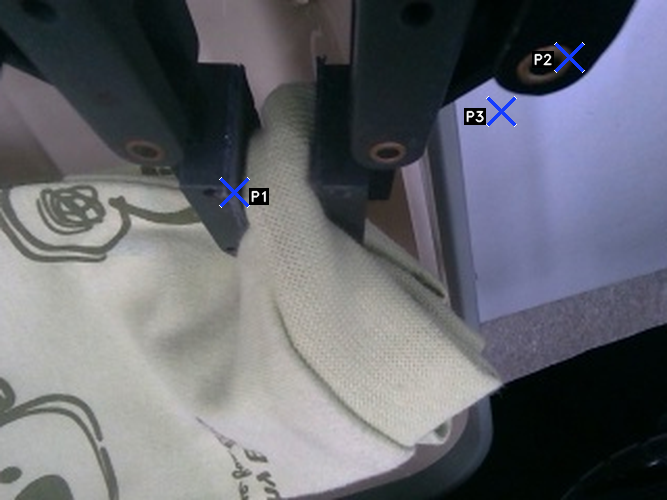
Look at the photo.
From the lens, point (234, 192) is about 7.9 centimeters away.
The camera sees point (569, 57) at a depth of 5.5 centimeters.
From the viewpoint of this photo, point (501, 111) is 18.7 centimeters away.
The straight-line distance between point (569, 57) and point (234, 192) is 5.4 centimeters.
